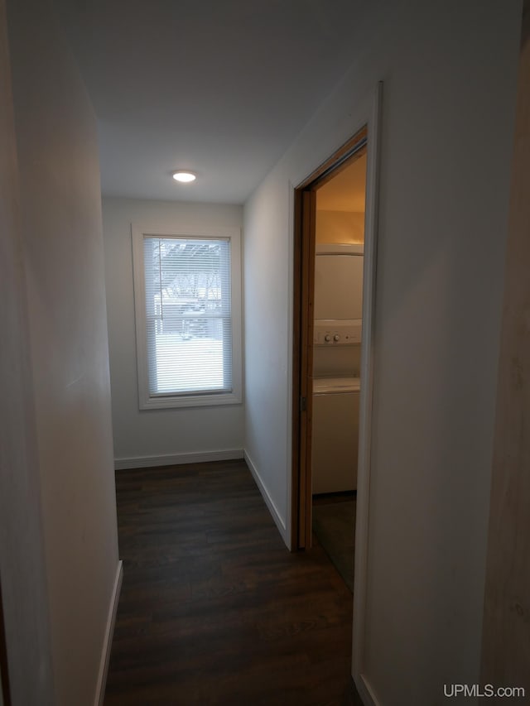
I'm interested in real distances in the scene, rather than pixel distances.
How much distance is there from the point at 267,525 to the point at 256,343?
58.0 inches

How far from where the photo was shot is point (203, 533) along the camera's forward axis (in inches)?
106

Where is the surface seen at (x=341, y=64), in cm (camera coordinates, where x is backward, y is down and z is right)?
(-150, -114, 30)

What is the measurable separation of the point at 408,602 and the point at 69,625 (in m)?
1.05

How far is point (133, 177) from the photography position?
2.84 m

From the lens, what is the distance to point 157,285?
362 centimetres

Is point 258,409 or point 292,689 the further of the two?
point 258,409

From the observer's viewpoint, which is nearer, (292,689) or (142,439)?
(292,689)

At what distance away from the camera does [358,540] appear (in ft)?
4.94

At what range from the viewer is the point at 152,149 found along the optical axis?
231 cm

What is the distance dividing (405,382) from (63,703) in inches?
52.5

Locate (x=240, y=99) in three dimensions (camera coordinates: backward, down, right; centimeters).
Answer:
(-176, -118, -11)

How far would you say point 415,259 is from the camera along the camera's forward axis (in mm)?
1141

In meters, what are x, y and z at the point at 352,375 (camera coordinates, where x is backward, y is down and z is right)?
(-3.60, 0.21, 0.83)

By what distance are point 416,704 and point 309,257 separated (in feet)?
6.60

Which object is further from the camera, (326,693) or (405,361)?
(326,693)

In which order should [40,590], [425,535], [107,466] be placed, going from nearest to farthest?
[40,590]
[425,535]
[107,466]

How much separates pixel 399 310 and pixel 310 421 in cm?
134

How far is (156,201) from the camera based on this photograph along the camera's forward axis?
3.52 metres

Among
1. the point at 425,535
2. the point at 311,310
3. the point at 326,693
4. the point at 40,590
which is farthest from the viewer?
the point at 311,310

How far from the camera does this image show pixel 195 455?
387 centimetres

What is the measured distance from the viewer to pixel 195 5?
46.4 inches

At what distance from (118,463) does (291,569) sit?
2.12 metres
